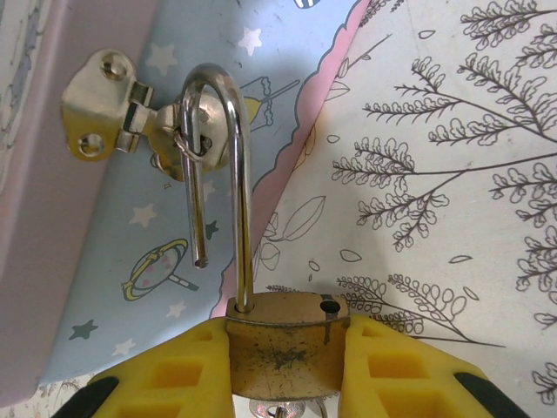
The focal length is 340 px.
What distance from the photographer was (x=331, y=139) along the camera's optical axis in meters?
0.11

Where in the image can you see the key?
(286, 408)

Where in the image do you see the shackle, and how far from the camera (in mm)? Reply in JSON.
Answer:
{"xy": [239, 174], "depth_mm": 76}

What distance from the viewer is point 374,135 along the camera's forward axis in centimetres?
9.8

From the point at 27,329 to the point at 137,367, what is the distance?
4.2cm

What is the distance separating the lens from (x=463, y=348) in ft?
0.26

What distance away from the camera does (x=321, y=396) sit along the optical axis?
0.09 m

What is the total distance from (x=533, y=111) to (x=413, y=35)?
0.125ft

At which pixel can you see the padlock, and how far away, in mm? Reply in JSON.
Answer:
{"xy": [280, 335], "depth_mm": 79}

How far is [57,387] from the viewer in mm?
237

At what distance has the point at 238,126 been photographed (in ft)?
0.24

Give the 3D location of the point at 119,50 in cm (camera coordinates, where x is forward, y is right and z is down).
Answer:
(6.8, -3.3, -3.2)

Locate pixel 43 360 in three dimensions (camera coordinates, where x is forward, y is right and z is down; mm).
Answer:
(94, -67, 42)

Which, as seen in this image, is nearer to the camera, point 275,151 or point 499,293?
point 499,293

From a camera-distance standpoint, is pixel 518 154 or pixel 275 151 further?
pixel 275 151

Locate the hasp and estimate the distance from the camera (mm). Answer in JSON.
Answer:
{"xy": [109, 117], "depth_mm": 73}

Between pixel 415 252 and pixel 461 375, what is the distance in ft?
0.10

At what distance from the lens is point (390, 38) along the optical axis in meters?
0.10

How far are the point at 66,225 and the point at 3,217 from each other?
0.01 m

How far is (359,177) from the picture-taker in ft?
0.33
